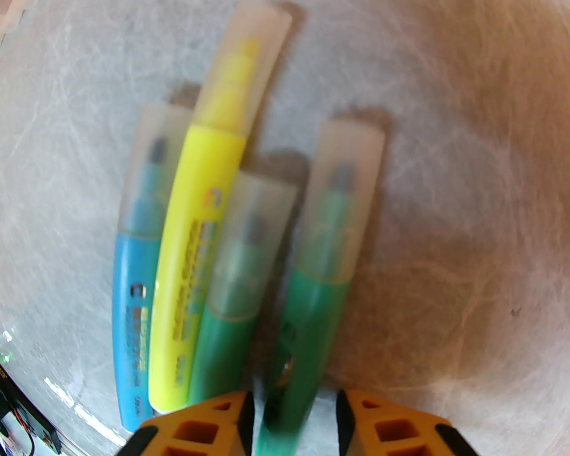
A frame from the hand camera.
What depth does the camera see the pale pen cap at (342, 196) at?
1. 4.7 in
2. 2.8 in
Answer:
2.
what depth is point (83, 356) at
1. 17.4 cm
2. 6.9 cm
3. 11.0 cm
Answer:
3.
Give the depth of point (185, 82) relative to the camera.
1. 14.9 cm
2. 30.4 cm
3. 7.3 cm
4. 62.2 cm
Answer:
3.
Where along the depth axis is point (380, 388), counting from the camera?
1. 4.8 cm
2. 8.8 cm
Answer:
2.
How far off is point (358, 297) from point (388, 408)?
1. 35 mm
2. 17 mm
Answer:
1.
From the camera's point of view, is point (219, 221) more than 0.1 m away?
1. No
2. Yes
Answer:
1.
